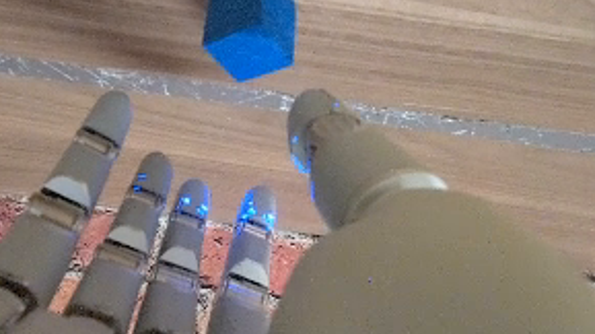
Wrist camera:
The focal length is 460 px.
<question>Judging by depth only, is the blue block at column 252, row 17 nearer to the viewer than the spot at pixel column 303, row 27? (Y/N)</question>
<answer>Y</answer>
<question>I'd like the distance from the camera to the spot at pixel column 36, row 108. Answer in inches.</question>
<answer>10.6</answer>
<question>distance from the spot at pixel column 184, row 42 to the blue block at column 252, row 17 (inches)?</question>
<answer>2.3</answer>
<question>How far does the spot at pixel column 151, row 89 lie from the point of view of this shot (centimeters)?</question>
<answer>25.1</answer>
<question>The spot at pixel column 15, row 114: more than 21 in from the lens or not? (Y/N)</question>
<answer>N</answer>
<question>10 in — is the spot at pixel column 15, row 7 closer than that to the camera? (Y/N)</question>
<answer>Y</answer>
